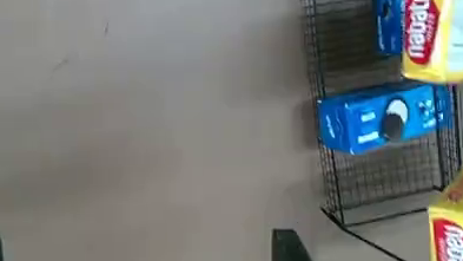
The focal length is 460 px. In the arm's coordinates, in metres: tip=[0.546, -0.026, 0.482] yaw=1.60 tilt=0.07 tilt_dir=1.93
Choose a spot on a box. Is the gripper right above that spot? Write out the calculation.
Box: at (460, 10)
Where the gripper would land: (139, 82)
Error right in the image ≈ 0.262 m
Error up in the image ≈ 0.084 m
Image right, in the arm's axes = (cos(yaw), sin(yaw)) = (cos(1.60), sin(1.60)) = (-0.029, 1.000)
Image up, in the arm's axes = (-sin(yaw), cos(yaw)) = (-1.000, -0.029)
Move = error right × image right + error up × image up = 0.262 × (-0.029, 1.000) + 0.084 × (-1.000, -0.029) = (-0.092, 0.260) m
Target = tip + move = (0.546, -0.026) + (-0.092, 0.260) = (0.454, 0.234) m
Distance to move = √((-0.092)² + 0.260²) = 0.276 m
Lined up (within 0.02 m)? 0.276 ≥ 0.02, so no
